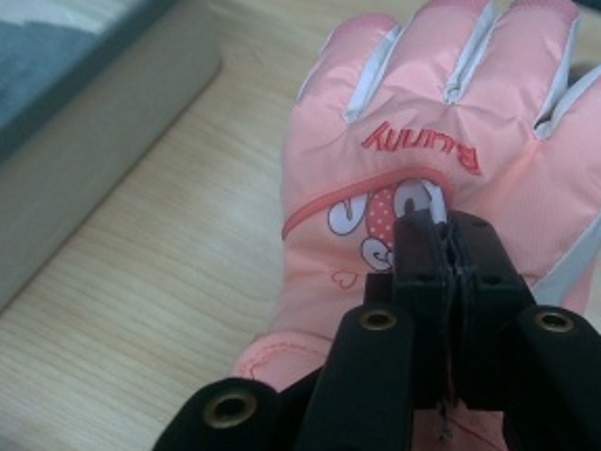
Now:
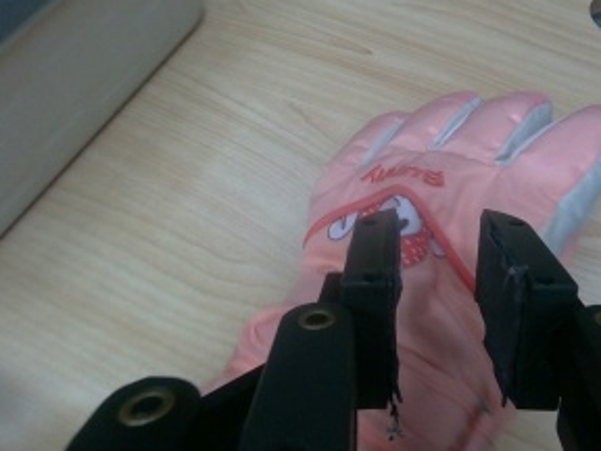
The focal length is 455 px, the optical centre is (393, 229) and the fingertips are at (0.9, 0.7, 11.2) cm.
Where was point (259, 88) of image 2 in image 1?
[275, 137]
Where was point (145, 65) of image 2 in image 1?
[171, 112]
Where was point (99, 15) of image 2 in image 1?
[141, 74]
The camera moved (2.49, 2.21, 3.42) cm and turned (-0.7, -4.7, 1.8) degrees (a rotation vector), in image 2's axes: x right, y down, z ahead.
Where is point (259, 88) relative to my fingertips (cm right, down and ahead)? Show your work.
In image 1: (275, 137)
Lens distortion: small
Without the rotation = (275, 137) rotated by (0.7, 4.7, -1.8) degrees = (311, 136)
Shift in x = 311 - 259 = 52 px
Pixels from centre = 311 - 393 = -82 px
Depth = (focal length * move right - pixels from centre * move ahead) / shift = (455 * 2.49 - (-82) * 3.42) / 52 = (1132.95 - (-280.44)) / 52 = 1413.39 / 52 = 27.2 cm
Right of the camera = (x - centre x) * depth / focal length = (259 - 393) * 27.2 / 455 = -8.0 cm
Down from the camera = (y - centre y) * depth / focal length = (88 - 229) * 27.2 / 455 = -8.4 cm
From the fingertips = (right, down, depth) - fingertips = (-8.0, -8.4, 27.2) - (0.9, 0.7, 11.2) = (-8.9, -9.1, 16.0) cm
If I closed now, would that point be between the fingertips? no
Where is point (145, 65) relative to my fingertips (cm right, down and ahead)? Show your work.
In image 1: (171, 112)
Lens distortion: small
Without the rotation = (171, 112) rotated by (0.7, 4.7, -1.8) degrees = (211, 117)
Shift in x = 211 - 145 = 66 px
Pixels from centre = 211 - 393 = -182 px
Depth = (focal length * move right - pixels from centre * move ahead) / shift = (455 * 2.49 - (-182) * 3.42) / 66 = (1132.95 - (-622.44)) / 66 = 1755.39 / 66 = 26.6 cm
Right of the camera ~ -14.7 cm
Down from the camera ~ -9.6 cm
From the fingertips = (right, down, depth) - fingertips = (-14.7, -9.6, 26.6) - (0.9, 0.7, 11.2) = (-15.6, -10.3, 15.4) cm
If I closed now, would that point be between the fingertips? no
